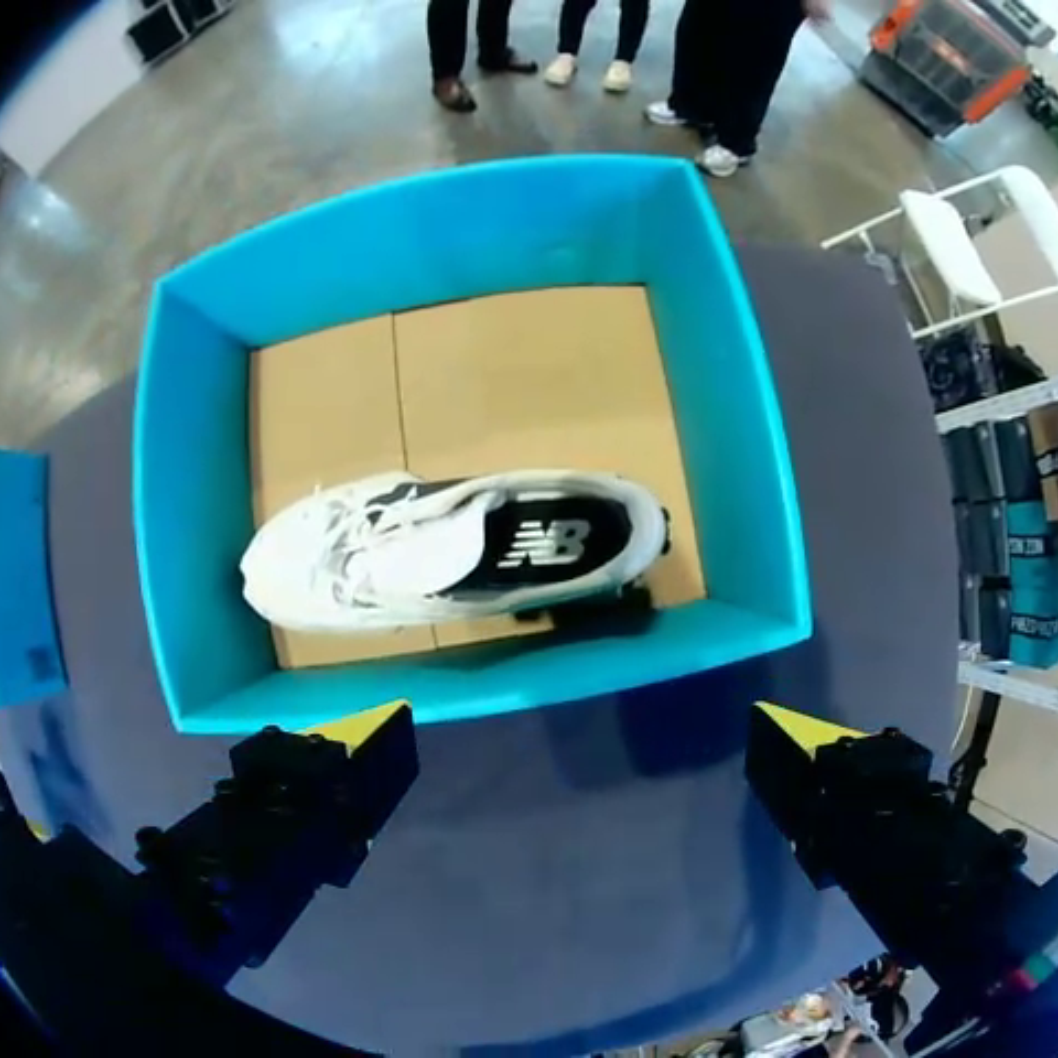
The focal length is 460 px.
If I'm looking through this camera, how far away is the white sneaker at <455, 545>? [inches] approx. 8.7 inches
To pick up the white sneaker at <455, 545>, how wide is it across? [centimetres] approx. 7.2 centimetres
